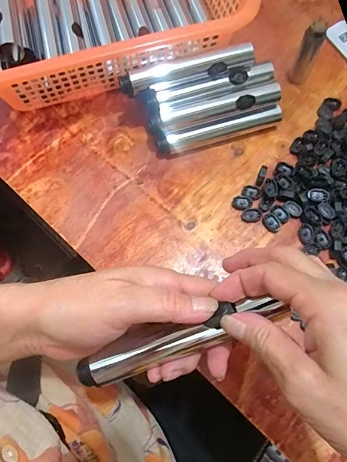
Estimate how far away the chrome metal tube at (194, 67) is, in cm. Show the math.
Edges: (119, 87), (252, 46)
Actual span: about 15.4 cm
Span in pixels = sqrt((252 - 119)^2 + (87 - 46)^2) = 139 px
Focal length: about 360 px
Depth = focal length * actual span / span in pixels = 360 * 15.4 / 139 = 39.9 cm
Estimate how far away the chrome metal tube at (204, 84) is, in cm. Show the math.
Edges: (143, 102), (273, 69)
Actual span: about 15.2 cm
Span in pixels = sqrt((273 - 143)^2 + (102 - 69)^2) = 134 px
Depth = focal length * actual span / span in pixels = 360 * 15.2 / 134 = 40.8 cm
